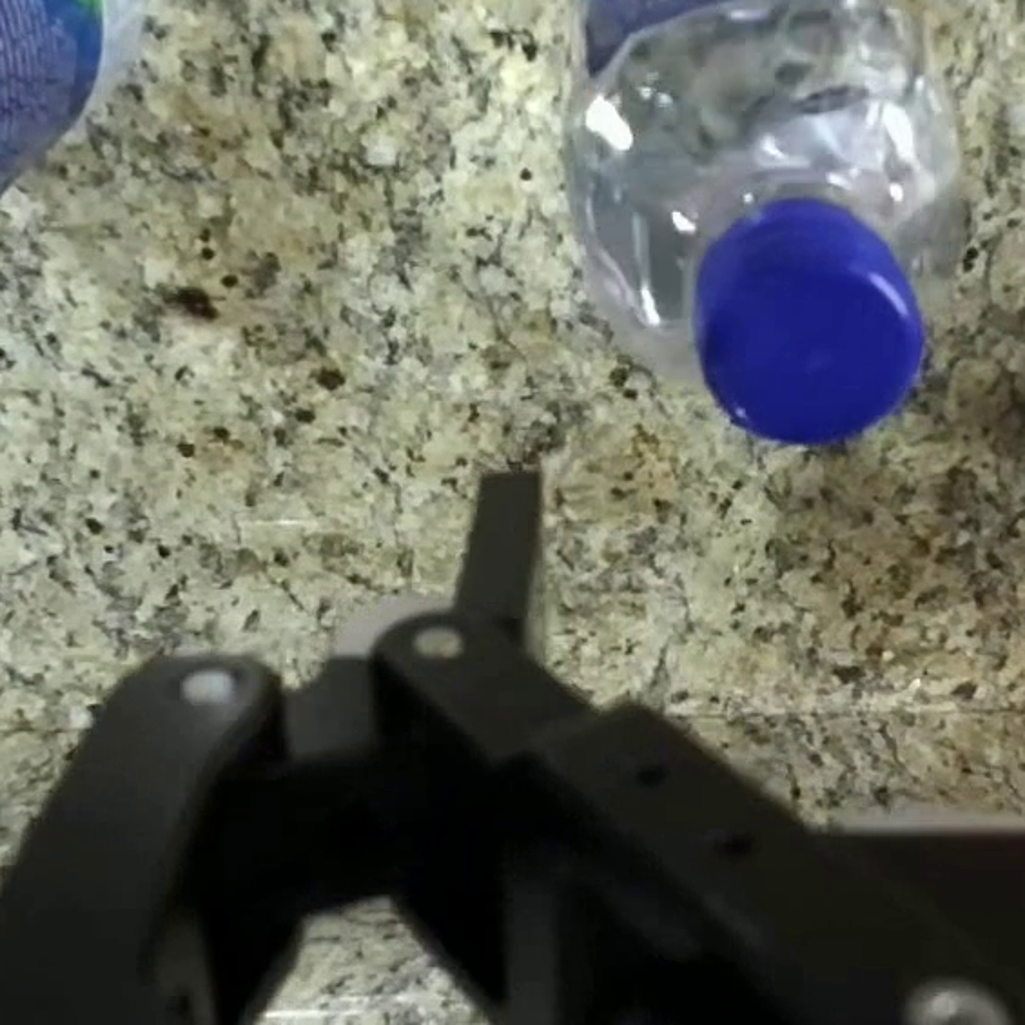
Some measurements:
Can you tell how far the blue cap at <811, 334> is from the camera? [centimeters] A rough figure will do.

It's roughly 18 cm from the lens.

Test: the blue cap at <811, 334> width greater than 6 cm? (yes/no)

no

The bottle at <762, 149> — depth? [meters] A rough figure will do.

Roughly 0.20 m.

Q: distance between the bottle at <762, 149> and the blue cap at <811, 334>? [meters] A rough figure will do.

About 0.04 m.

